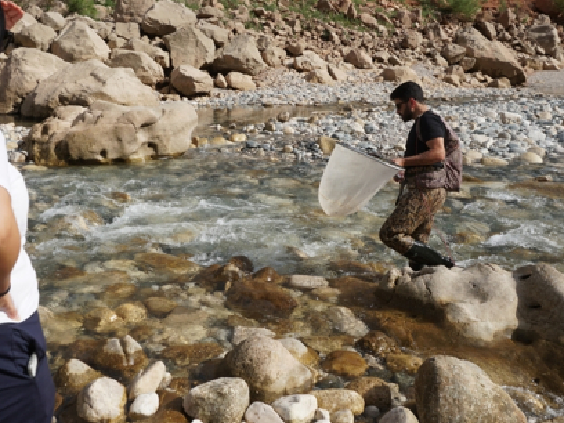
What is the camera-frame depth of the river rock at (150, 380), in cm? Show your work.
Opposite edges: (129, 398), (165, 364)
Physical size parallel to the image plane: about 25.2 cm
Apparent size = sqrt((165 - 129)^2 + (398 - 364)^2) = 50 px
Focal length: about 600 px
Distance from the camera = focal length * physical size / apparent size = 600 * 25.2 / 50 = 302.4 cm
